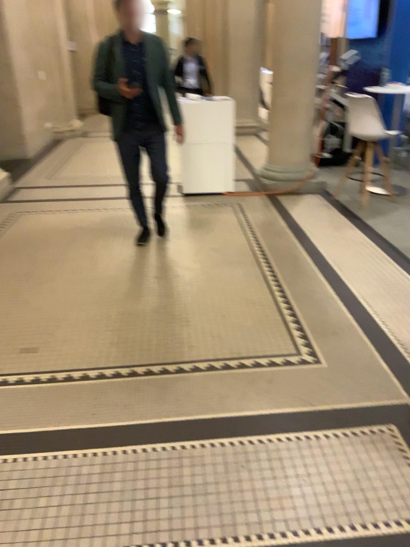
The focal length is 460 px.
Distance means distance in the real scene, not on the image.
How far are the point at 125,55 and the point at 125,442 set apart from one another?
2.76m

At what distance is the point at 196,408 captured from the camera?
2082 mm

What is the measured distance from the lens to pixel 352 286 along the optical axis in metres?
3.14

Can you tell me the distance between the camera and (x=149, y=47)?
345cm

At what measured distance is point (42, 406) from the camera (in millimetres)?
2123

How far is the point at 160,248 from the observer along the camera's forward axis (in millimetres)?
3824

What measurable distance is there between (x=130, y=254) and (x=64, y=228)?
3.22 feet

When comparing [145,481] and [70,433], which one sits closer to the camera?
[145,481]

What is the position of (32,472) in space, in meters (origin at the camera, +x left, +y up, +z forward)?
(0.68, -0.78, 1.78)

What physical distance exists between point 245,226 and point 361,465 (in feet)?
9.08

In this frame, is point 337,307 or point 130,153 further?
point 130,153

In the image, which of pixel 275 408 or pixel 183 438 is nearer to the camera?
pixel 183 438

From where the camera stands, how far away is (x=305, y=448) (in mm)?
1870

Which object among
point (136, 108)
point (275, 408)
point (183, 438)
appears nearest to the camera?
point (183, 438)

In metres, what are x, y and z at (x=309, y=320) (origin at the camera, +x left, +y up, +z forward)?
(-0.62, -0.29, 2.74)

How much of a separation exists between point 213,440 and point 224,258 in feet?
6.16

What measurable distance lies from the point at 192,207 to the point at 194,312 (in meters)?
2.18

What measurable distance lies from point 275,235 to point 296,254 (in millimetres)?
458

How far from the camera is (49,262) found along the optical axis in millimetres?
3617

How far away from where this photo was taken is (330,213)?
4586 millimetres

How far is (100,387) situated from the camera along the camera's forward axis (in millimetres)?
2240

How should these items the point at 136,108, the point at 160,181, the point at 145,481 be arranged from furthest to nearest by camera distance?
1. the point at 160,181
2. the point at 136,108
3. the point at 145,481

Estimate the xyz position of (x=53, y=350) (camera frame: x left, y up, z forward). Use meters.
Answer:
(0.84, -0.43, 2.52)
